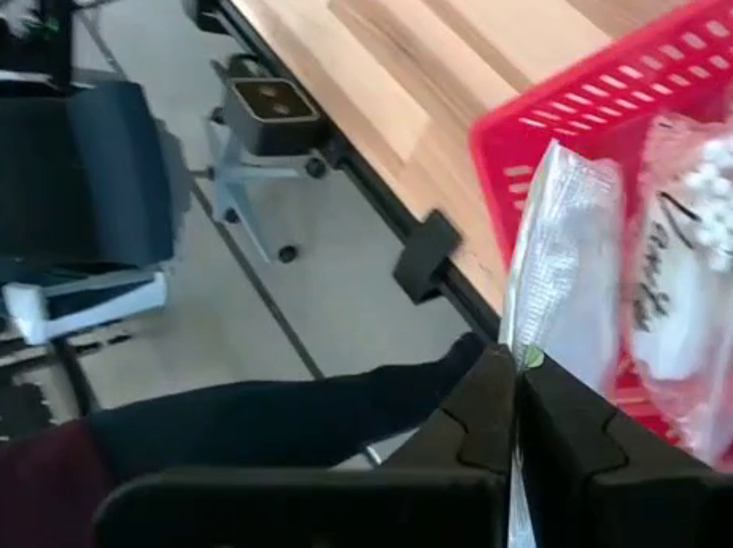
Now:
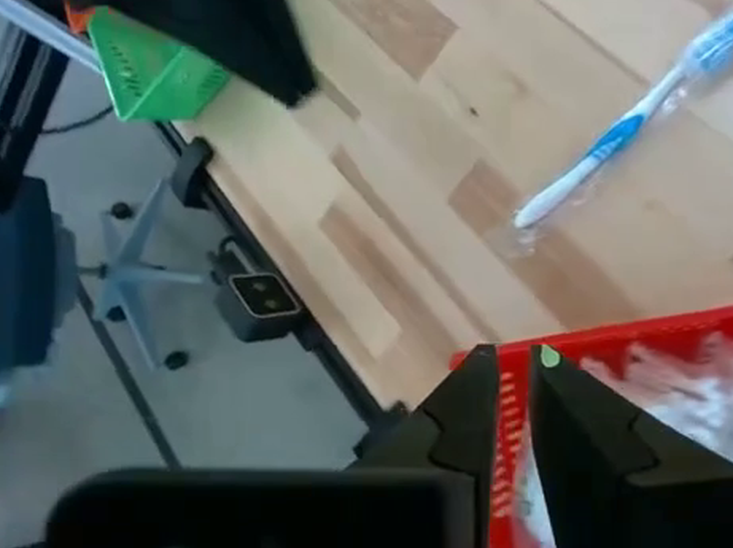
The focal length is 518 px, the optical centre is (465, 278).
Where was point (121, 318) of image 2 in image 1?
[236, 219]
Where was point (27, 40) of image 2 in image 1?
out of view
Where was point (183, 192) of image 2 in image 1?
[195, 13]
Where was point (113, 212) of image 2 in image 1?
[213, 117]
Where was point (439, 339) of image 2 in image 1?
[474, 117]
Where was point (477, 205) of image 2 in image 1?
out of view
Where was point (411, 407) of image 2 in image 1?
[447, 213]
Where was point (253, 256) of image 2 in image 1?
[269, 68]
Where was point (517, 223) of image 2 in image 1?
out of view
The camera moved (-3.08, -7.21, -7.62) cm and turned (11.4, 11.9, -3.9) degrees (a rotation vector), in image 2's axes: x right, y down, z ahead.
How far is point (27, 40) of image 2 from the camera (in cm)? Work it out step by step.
In image 1: out of view, so can't triangulate
Depth by eye ≈ 57.2 cm
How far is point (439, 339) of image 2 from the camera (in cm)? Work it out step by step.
In image 1: (474, 117)
Lens distortion: small
Corrected for the turn = (474, 117) rotated by (-11.4, -11.9, 3.9) degrees = (374, 221)
Shift in y = 221 - 339 = -118 px
Pixels from centre = 221 - 278 = -57 px
Depth = (focal length × move down - pixels from centre × move ahead) / shift = (518 × (-7.21) - (-57) × (-7.62)) / (-118) = (-3734.78 - 434.34) / (-118) = -4169.12 / (-118) = 35.3 cm
